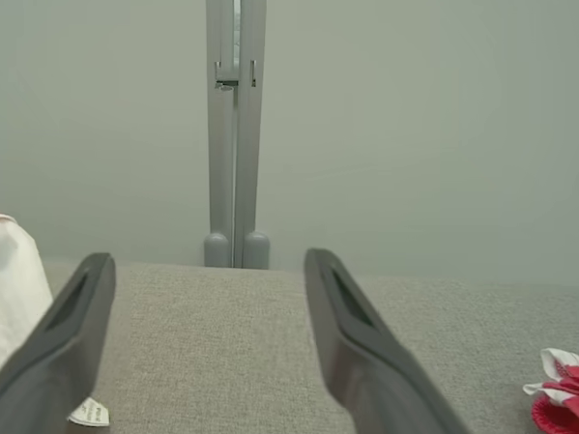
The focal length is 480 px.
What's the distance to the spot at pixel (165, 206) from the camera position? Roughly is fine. Maybe 0.68 meters.
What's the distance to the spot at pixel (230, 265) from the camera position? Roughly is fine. Maybe 0.73 meters.
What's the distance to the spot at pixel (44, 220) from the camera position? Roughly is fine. Maybe 0.68 meters.
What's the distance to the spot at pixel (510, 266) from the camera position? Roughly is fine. Maybe 0.75 meters.
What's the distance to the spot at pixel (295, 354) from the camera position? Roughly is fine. Maybe 0.32 meters.
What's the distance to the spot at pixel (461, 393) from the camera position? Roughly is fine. Maybe 0.31 meters.
